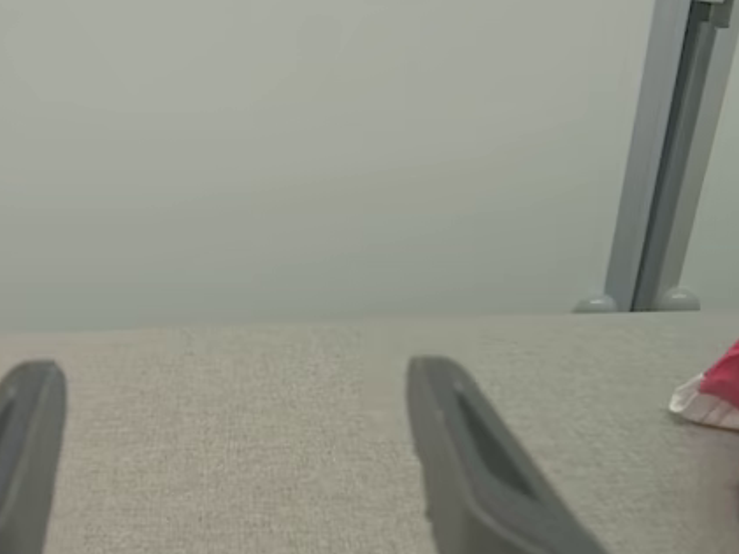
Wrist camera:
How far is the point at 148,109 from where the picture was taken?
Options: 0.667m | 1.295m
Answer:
0.667m
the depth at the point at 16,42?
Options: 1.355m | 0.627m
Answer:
0.627m
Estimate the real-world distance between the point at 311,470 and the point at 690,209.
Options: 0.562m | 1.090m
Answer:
0.562m
